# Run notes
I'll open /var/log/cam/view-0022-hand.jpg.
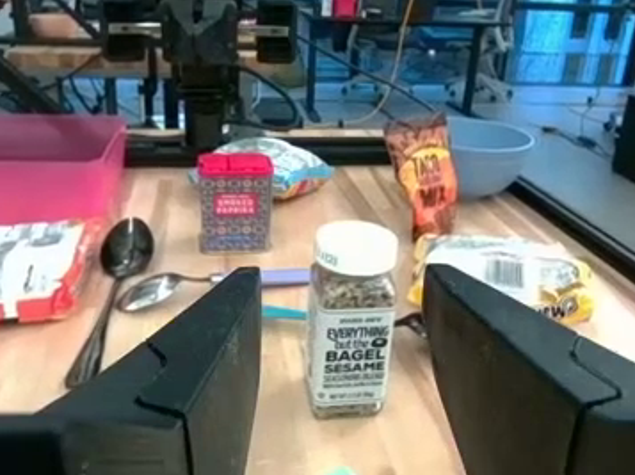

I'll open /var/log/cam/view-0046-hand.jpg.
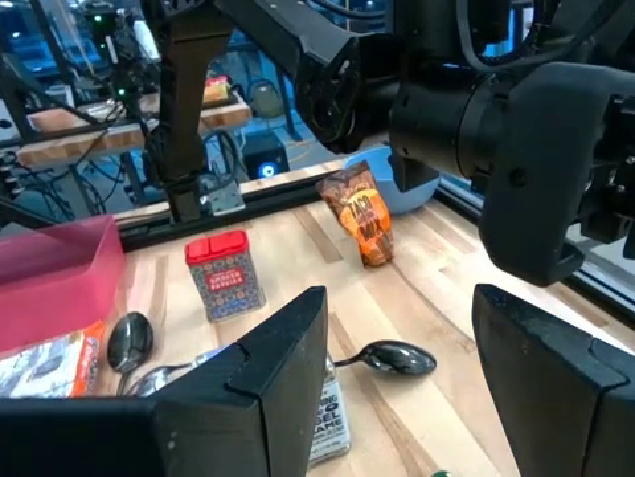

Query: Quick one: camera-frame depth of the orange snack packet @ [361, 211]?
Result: 51.3cm.
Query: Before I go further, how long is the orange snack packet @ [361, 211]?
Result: 12.0cm.
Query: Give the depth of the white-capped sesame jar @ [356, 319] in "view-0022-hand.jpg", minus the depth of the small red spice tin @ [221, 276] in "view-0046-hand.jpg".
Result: -14.3cm.
